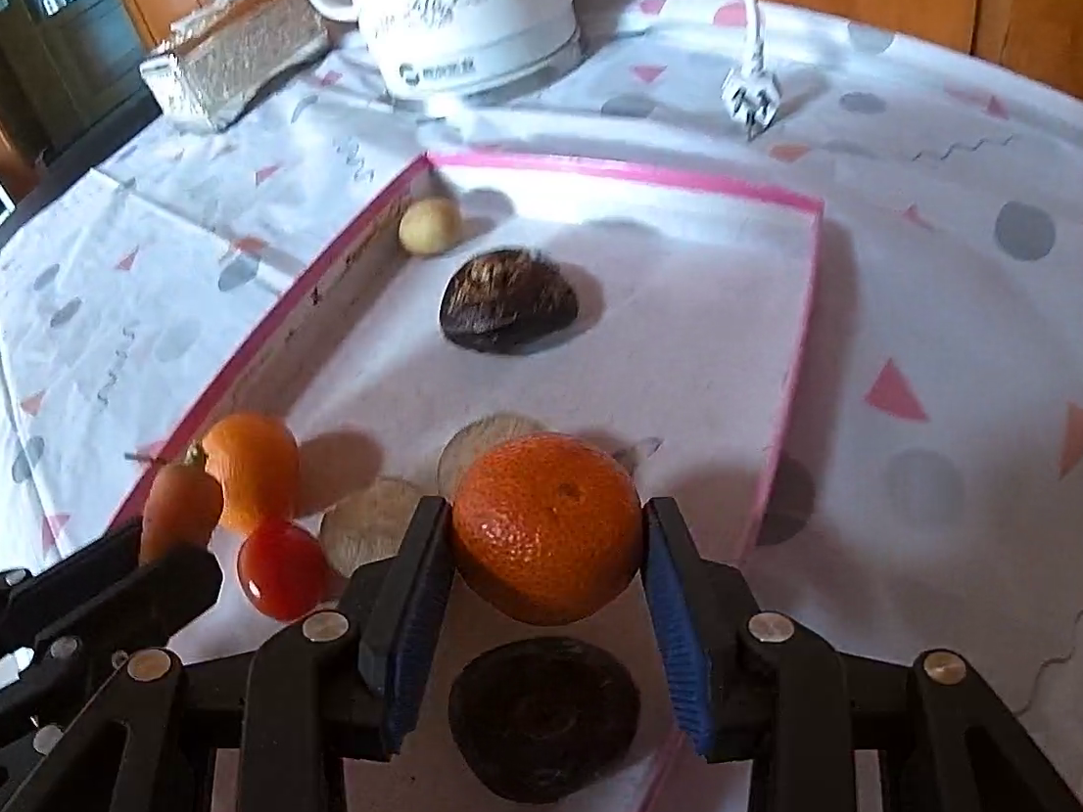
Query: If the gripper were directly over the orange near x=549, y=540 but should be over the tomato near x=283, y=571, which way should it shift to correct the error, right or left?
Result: left
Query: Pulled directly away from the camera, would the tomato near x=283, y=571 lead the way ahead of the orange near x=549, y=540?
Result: yes
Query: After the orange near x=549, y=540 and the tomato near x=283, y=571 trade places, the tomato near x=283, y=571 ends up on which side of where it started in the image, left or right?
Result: right
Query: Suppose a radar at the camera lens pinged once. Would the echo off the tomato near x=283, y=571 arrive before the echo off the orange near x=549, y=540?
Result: no
